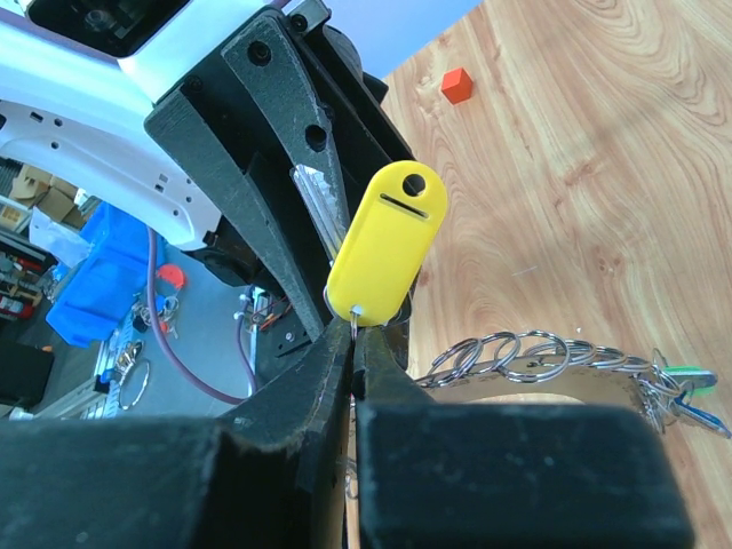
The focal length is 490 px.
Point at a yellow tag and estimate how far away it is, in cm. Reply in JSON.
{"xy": [387, 240], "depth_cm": 13.4}
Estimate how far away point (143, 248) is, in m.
0.873
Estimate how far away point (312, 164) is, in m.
0.165
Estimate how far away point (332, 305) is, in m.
0.143
